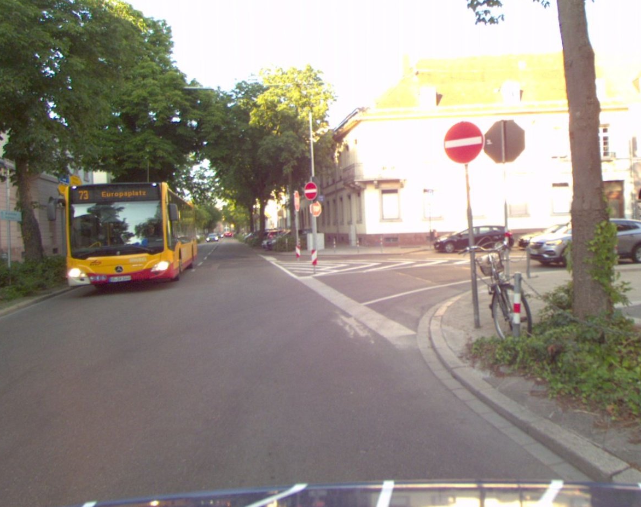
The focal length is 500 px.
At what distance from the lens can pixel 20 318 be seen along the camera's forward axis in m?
12.0

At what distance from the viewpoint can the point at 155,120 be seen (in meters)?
33.5

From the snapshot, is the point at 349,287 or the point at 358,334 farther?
the point at 349,287

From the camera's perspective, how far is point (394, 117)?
30611 millimetres

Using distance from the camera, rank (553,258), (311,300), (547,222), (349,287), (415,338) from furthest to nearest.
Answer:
(547,222) → (553,258) → (349,287) → (311,300) → (415,338)

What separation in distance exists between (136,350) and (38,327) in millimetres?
4103

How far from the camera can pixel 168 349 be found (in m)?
7.50

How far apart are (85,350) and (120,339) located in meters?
0.56

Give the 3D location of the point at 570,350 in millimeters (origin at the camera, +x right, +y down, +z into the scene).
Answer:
(2177, 831, 4051)

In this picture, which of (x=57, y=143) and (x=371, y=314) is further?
(x=57, y=143)

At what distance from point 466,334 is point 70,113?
56.9 ft

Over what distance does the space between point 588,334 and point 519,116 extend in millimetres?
28453

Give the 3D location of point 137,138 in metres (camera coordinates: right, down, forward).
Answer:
(-10.74, -7.05, 31.88)

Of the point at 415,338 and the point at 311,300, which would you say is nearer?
the point at 415,338

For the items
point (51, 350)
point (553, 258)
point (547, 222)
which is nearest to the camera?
point (51, 350)

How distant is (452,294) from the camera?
1140cm

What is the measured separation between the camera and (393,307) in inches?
386

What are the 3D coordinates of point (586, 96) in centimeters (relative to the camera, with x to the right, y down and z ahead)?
(265, -155, 452)

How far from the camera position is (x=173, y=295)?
45.1ft

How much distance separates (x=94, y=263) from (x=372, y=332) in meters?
8.97

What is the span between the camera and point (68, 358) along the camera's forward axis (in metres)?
7.42

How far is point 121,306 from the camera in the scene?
12559 millimetres

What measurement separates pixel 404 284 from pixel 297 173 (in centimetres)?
2286
